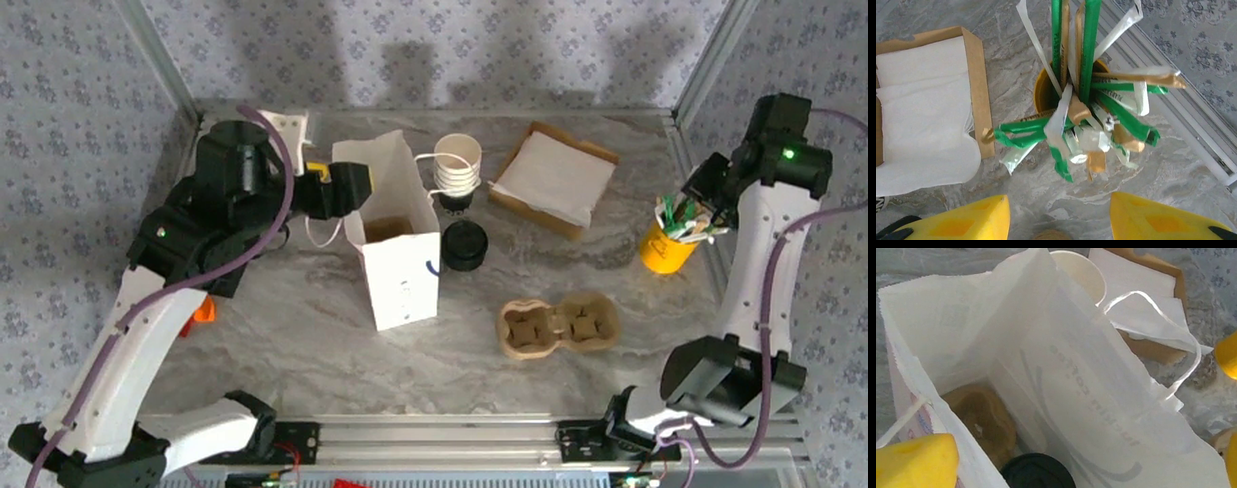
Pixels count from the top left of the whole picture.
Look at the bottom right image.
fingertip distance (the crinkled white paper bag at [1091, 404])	19.2 cm.
